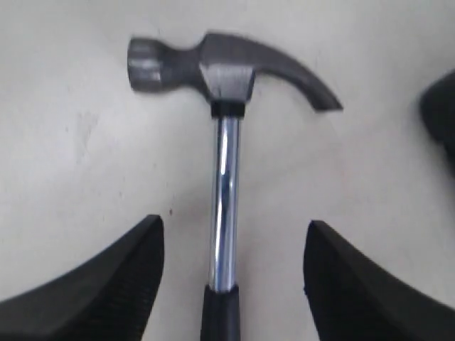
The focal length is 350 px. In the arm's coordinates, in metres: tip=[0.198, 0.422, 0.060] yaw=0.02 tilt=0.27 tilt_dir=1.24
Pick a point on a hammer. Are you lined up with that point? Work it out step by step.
Hammer: pixel (222, 67)
Where the gripper would land: (218, 215)
Gap right in the image ≈ -0.001 m
Gap up in the image ≈ 0.069 m
Image right, in the arm's axes = (cos(yaw), sin(yaw)) = (cos(0.02), sin(0.02)) = (1.000, 0.020)
Image up, in the arm's axes = (-sin(yaw), cos(yaw)) = (-0.020, 1.000)
Move = gap right × image right + gap up × image up = -0.001 × (1.000, 0.020) + 0.069 × (-0.020, 1.000) = (-0.002, 0.069) m
Target = tip + move = (0.198, 0.422) + (-0.002, 0.069) = (0.196, 0.491) m
Distance to move = √((-0.002)² + 0.069²) = 0.069 m
Lined up (within 0.02 m)? 0.069 ≥ 0.02, so no
